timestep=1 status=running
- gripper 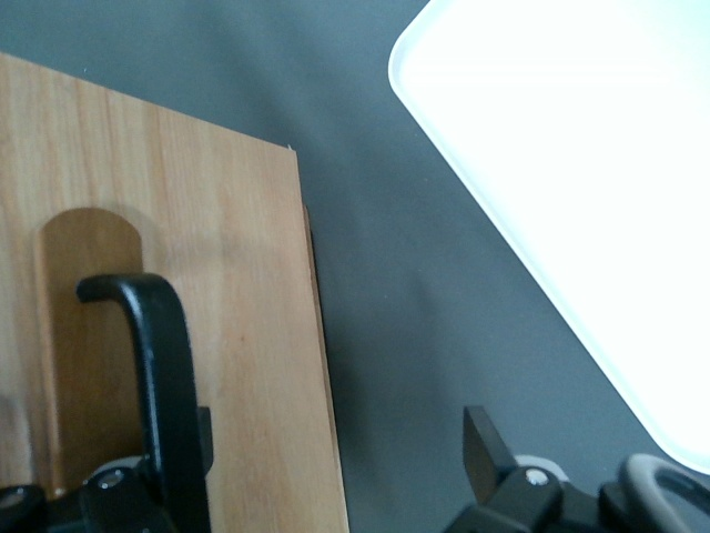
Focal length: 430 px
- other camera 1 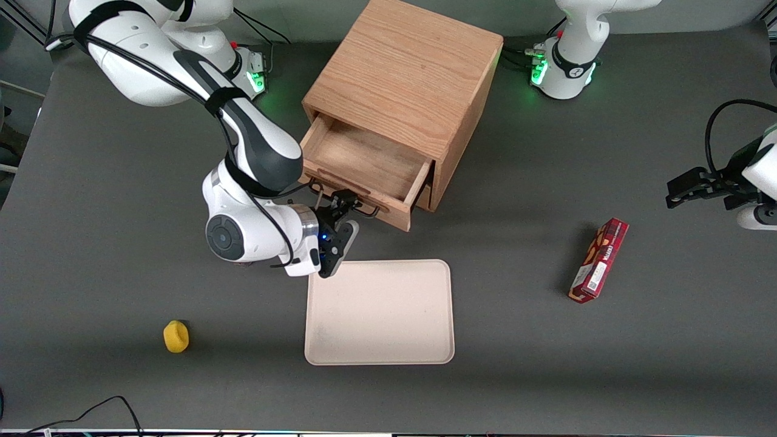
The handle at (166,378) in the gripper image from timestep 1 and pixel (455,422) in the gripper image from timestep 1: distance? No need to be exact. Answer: ~29 cm
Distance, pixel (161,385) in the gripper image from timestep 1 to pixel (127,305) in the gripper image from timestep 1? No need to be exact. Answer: About 2 cm, straight-line.
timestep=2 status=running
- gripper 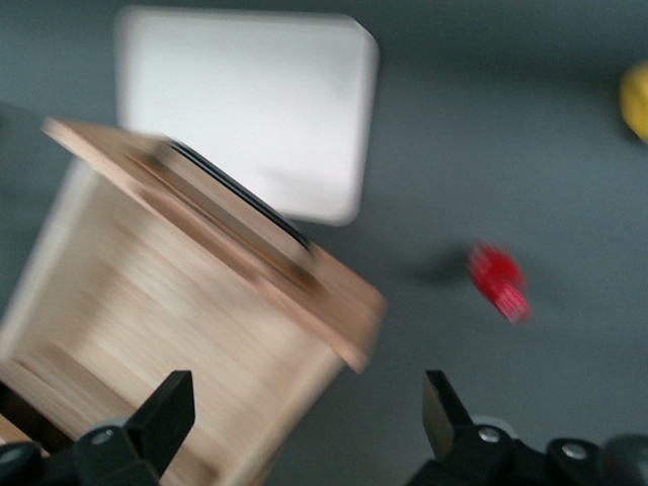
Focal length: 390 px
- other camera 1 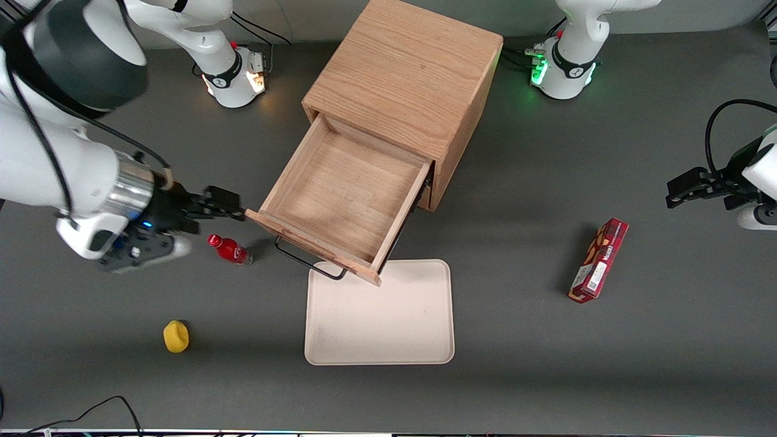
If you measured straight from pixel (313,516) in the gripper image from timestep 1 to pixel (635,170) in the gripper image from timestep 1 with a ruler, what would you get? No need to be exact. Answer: My estimate is 28 cm.
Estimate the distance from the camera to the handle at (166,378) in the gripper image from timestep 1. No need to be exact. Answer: The camera is 11 cm from the handle at (166,378) in the gripper image from timestep 1.
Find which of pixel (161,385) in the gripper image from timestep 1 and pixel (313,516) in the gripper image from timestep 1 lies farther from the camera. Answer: Pixel (313,516) in the gripper image from timestep 1 is further away.
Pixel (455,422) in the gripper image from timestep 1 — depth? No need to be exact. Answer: About 35 cm.
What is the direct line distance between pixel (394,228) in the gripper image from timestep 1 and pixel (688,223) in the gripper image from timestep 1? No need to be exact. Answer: Somewhere around 20 cm.
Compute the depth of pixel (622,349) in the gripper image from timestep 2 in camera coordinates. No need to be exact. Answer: Estimated at 54 cm.
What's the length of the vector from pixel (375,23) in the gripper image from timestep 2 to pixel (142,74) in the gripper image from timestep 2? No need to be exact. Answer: Around 36 cm, point to point.
